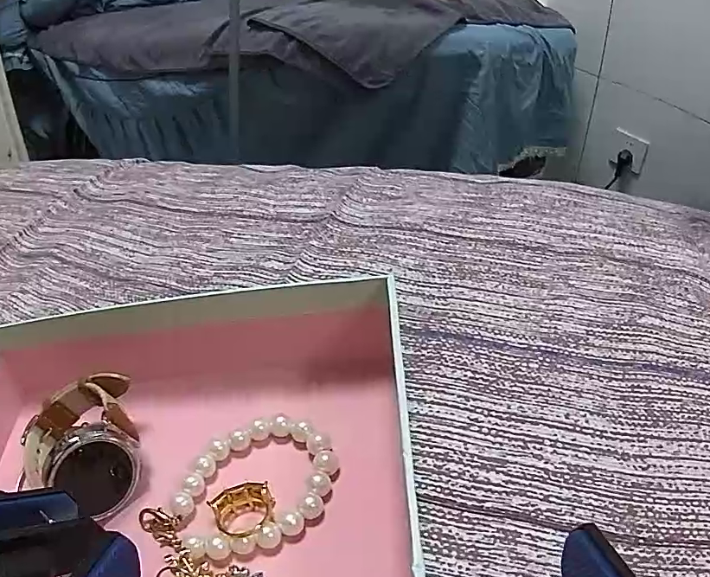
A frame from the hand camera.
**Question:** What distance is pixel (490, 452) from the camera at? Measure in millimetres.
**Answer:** It's about 193 millimetres away.

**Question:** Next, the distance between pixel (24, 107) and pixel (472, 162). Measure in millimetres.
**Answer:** It comes to 1474 millimetres.

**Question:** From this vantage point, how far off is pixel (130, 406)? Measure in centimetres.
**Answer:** 22.6 centimetres, roughly.

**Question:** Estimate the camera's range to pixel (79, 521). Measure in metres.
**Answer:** Somewhere near 0.131 metres.

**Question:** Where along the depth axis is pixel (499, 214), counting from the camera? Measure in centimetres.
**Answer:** 32.3 centimetres from the camera.

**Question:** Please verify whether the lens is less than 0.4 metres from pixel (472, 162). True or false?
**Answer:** false

